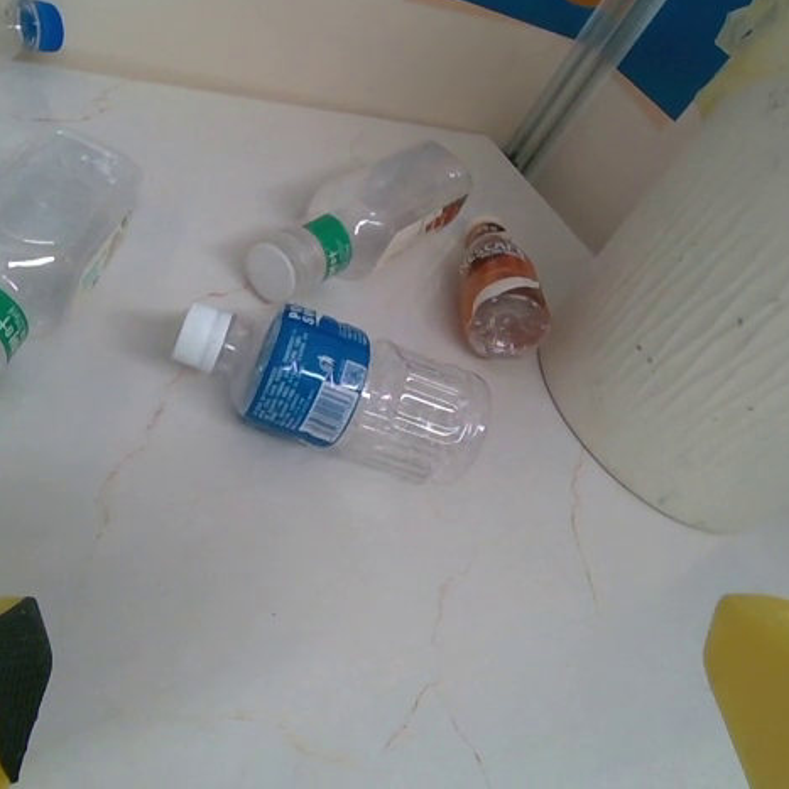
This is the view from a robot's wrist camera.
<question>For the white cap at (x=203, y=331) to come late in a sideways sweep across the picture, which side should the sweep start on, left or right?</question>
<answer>Right.</answer>
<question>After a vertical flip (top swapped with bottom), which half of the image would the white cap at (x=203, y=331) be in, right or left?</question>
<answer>Left.</answer>
